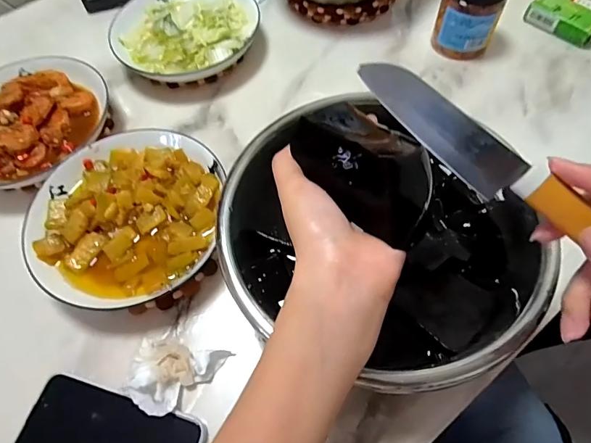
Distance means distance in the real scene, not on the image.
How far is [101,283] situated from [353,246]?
0.270m

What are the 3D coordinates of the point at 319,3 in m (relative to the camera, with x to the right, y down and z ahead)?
(0.033, -0.305, 0.561)

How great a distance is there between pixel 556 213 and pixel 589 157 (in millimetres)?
317

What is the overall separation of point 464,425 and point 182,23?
0.630 m

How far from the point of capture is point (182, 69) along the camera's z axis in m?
0.514

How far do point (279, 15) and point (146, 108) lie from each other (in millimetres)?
241

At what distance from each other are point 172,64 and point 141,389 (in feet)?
1.289

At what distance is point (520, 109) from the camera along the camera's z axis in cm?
48.2

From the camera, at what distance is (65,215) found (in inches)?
15.77

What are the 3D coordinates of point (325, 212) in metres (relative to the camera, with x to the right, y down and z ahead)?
(0.016, -0.005, 0.219)

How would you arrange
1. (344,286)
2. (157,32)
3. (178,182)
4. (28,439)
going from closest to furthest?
1. (344,286)
2. (28,439)
3. (178,182)
4. (157,32)

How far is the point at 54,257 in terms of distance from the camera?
15.00 inches

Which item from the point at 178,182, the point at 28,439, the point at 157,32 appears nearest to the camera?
the point at 28,439

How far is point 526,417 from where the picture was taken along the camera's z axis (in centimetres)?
52.7

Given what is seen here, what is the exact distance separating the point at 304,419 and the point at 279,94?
404mm

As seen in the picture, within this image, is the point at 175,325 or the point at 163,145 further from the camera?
the point at 163,145

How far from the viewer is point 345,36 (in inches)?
22.25

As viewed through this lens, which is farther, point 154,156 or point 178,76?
point 178,76

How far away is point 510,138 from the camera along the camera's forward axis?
1.556ft

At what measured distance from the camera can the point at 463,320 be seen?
423mm

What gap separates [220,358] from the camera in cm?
35.7

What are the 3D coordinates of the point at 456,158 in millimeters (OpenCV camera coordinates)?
(87, -34, 221)

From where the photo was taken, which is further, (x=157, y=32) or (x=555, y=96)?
(x=157, y=32)
